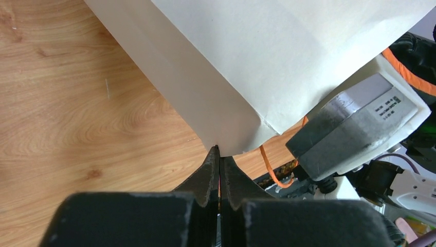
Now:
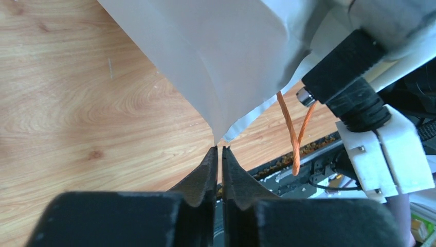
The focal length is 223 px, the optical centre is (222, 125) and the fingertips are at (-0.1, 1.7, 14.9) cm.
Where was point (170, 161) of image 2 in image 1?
[169, 176]
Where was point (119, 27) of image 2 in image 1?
[115, 49]
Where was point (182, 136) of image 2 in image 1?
[180, 151]
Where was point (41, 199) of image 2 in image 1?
[41, 221]
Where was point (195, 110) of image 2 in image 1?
[189, 126]
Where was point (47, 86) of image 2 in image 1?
[45, 109]
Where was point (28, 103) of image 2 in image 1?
[27, 126]
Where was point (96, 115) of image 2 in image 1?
[95, 134]
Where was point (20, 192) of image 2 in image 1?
[19, 214]
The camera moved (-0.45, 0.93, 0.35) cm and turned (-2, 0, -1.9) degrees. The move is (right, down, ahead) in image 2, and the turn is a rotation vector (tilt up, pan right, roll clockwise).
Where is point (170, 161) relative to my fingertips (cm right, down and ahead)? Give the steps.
Same point in image 1: (169, 176)
Lens distortion: small
With the camera's turn undone = (169, 176) rotated by (2, 0, 1.9) degrees = (168, 166)
Disparity in y = 166 − 161 = 5 px, too small to triangulate
Depth ≈ 32.2 cm
Right of the camera = (x − centre x) × depth / focal length = (170 − 222) × 32.2 / 223 = -7.5 cm
Down from the camera = (y − centre y) × depth / focal length = (161 − 125) × 32.2 / 223 = 5.2 cm
From the fingertips = (right, down, depth) − fingertips = (-7.5, 5.2, 32.2) − (-0.1, 1.7, 14.9) = (-7.4, 3.5, 17.3) cm
Would the fingertips close on that exact spot? no
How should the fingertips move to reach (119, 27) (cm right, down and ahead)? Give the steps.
Same point in image 1: (115, 49)
Lens distortion: small
With the camera's turn undone = (115, 49) rotated by (2, 0, 1.9) degrees = (116, 37)
Disparity in y = 37 − 27 = 10 px
Pixels from centre = 37 − 125 = -88 px
Depth = (focal length × move down − pixels from centre × move ahead) / disparity = (223 × 0.93 − (-88) × 0.35) / 10 = (207.39 − (-30.8)) / 10 = 238.19 / 10 = 23.8 cm
Right of the camera ≈ -11.1 cm
Down from the camera ≈ -10.6 cm
From the fingertips = (right, down, depth) − fingertips = (-11.1, -10.6, 23.8) − (-0.1, 1.7, 14.9) = (-11.0, -12.3, 8.9) cm
Would the fingertips close on that exact spot? no
